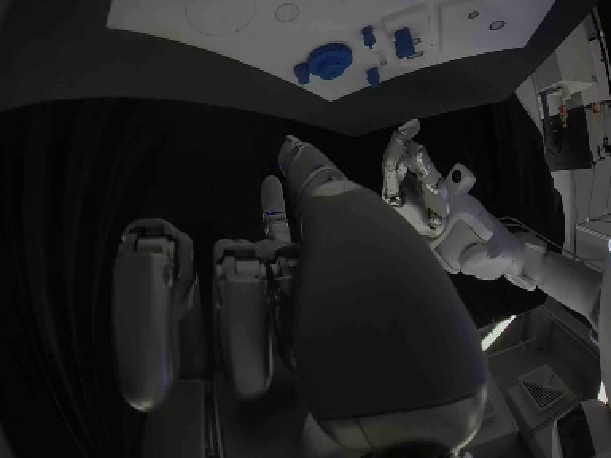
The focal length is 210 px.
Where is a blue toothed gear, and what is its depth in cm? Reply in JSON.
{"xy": [328, 61], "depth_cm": 24.6}
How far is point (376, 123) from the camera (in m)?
0.667
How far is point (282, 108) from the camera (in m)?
0.413
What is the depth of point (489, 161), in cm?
109.1
